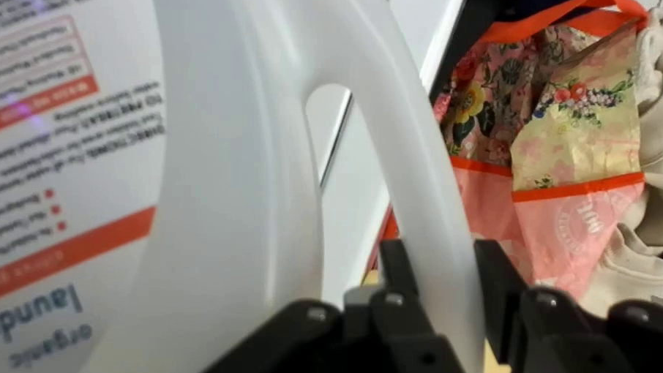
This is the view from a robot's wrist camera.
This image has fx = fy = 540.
How far from the camera would you say the spot at pixel (x=75, y=262) is? 160 mm
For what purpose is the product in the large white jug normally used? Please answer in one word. Laundry
For this photo, is the spot at pixel (x=362, y=151) or the white container seen at (x=233, y=193) closer to the camera? the white container seen at (x=233, y=193)
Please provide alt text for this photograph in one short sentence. A black gripper holds the handle of a white detergent jug near floral-patterned bags.
what is distance between the white container seen at (x=233, y=193) and the spot at pixel (x=91, y=301) 53 mm
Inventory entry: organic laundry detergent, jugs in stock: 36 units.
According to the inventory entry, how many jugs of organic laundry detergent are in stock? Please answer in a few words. 36 units
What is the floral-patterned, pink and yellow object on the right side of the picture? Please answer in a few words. A reusable shopping bag
